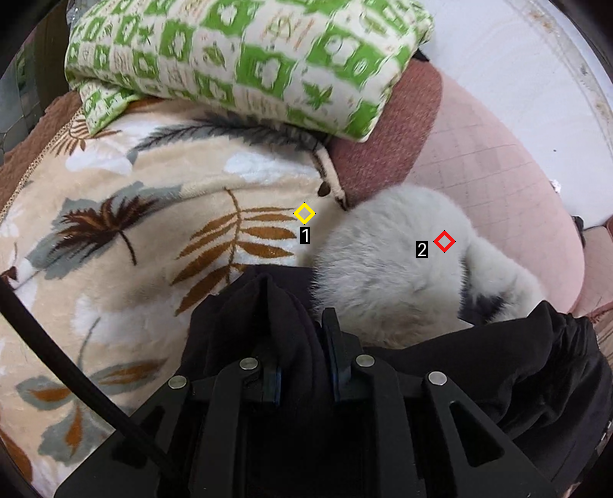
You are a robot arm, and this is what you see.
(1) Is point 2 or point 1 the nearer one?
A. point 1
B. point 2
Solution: B
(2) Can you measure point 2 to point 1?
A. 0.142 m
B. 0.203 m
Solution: A
